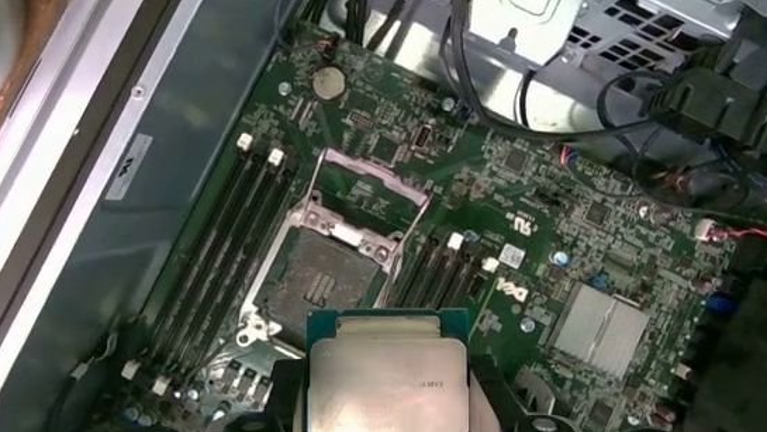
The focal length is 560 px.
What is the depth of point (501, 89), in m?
0.357
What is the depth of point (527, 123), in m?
0.343
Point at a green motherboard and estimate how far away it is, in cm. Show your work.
Pixel: (584, 286)
Edge pixels: (200, 196), (652, 414)
Size in pixels = sqrt((652 - 200)**2 + (414 - 196)**2) = 502 px
True size ~ 29.8 cm
Depth = focal length * true size / size in pixels = 560 * 29.8 / 502 = 33.2 cm
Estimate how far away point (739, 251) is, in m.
0.329
